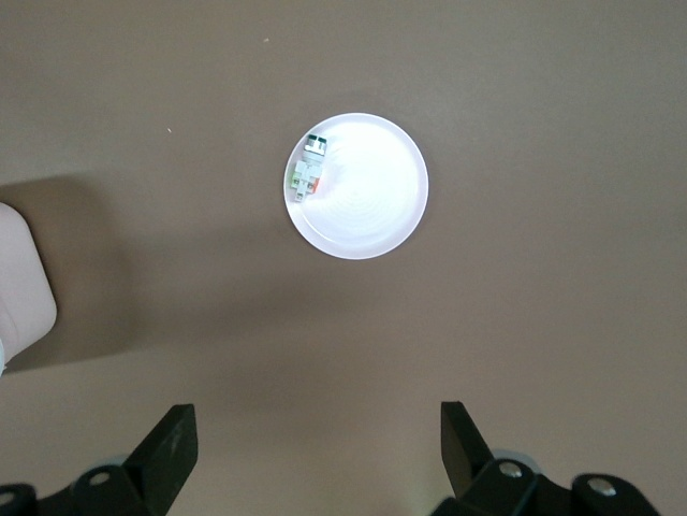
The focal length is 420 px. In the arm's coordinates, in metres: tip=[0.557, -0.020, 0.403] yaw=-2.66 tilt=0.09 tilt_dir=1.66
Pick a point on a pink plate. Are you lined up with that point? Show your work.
Pink plate: pixel (370, 199)
Spot straight below the gripper: (344, 246)
Offset right in the picture: about 0.035 m
Offset up in the picture: about 0.062 m
Picture right, in the arm's axes = (cos(yaw), sin(yaw)) = (cos(-2.66), sin(-2.66)) = (-0.886, -0.463)
Picture up, in the arm's axes = (-sin(yaw), cos(yaw)) = (0.463, -0.886)
Move = offset right * picture right + offset up * picture up = 0.035 * (-0.886, -0.463) + 0.062 * (0.463, -0.886) = (-0.002, -0.071) m
New position = tip + move = (0.557, -0.020) + (-0.002, -0.071) = (0.555, -0.091) m
Distance to move = sqrt((-0.002)^2 + (-0.071)^2) = 0.071 m
Lined up (within 0.02 m)? 0.071 >= 0.02, so no
